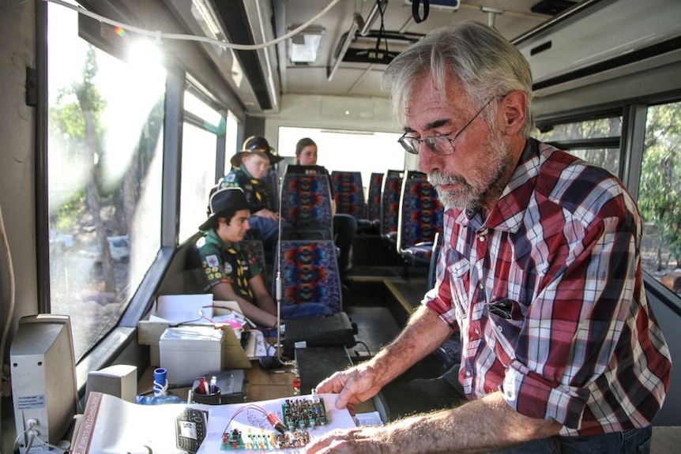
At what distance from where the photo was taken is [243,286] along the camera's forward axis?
9.85 ft

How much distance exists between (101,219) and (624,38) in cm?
276

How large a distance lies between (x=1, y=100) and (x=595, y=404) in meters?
1.44

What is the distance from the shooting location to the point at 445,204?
1.17 meters

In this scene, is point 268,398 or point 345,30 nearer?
point 268,398

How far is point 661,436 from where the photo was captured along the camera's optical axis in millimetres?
1410

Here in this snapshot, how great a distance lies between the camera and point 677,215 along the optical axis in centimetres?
284

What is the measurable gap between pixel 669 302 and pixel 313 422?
256 cm

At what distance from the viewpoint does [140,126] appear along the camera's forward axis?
102 inches

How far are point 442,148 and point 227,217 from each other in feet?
6.61

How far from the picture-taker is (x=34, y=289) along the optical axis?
1295mm

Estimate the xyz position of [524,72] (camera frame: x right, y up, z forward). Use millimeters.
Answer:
(412, 346, 1075)

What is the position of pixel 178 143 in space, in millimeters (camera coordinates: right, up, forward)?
(-1023, 528, 3029)

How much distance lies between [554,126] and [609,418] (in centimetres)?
379

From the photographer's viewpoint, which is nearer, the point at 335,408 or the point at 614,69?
the point at 335,408

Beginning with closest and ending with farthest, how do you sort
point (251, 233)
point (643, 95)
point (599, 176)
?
1. point (599, 176)
2. point (643, 95)
3. point (251, 233)

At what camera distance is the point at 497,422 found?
0.88 metres

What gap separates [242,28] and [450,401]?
2.30m

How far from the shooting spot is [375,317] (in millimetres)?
4797

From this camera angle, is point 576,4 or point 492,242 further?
point 576,4

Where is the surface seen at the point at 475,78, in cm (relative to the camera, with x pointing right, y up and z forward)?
(29, 31, 102)

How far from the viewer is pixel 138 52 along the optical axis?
2.34 metres

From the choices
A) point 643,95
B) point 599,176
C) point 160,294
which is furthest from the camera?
point 643,95
